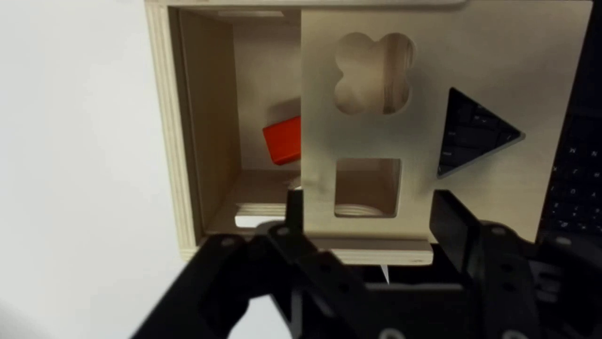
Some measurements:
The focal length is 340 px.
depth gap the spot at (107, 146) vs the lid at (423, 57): 5.9 in
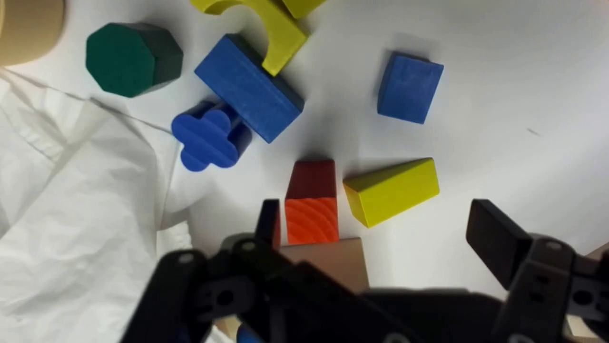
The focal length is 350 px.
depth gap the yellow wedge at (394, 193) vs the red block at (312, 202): 1.6 in
